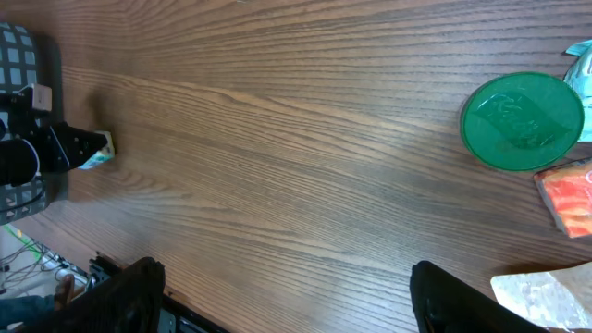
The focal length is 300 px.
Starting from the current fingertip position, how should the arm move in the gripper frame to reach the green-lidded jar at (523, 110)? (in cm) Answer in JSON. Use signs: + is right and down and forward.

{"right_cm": 14.9, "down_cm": -2.3, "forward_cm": 12.0}

